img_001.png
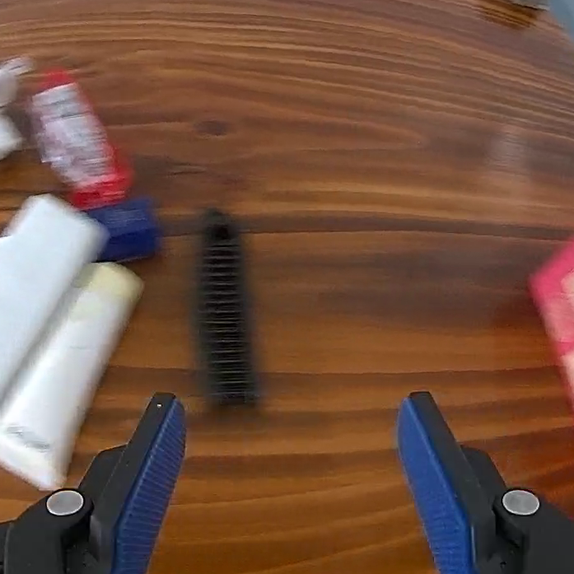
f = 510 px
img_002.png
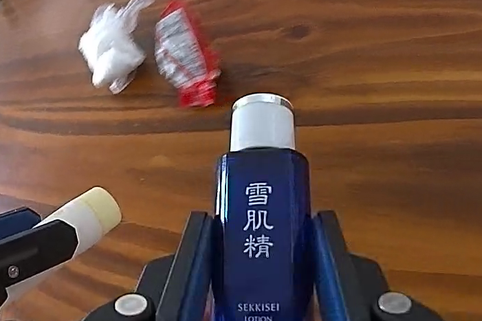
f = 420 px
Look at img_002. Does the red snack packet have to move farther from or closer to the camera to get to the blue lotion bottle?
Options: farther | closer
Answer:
closer
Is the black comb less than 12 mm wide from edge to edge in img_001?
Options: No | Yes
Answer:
No
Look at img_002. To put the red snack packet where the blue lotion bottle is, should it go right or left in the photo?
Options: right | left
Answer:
right
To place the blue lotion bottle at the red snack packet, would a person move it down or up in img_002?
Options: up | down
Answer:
up
